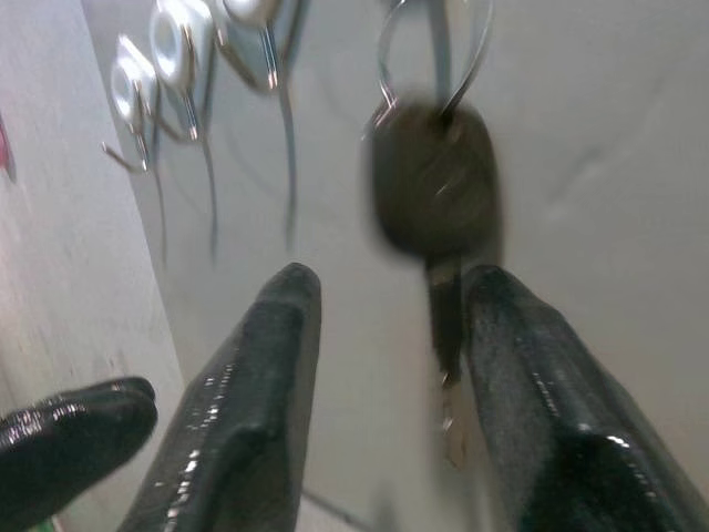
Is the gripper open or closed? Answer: The gripper is open, with a clear gap between its dark fingers.
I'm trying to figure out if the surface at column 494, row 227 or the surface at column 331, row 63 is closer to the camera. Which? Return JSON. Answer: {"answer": "surface at column 494, row 227"}
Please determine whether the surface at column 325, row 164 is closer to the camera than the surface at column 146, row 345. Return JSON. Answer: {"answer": true}
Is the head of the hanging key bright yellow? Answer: No, the head of the key is dark, close to black or brown.
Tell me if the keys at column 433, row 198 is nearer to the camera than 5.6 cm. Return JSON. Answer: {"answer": false}
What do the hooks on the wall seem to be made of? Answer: The hooks seem to be made of shiny metal.
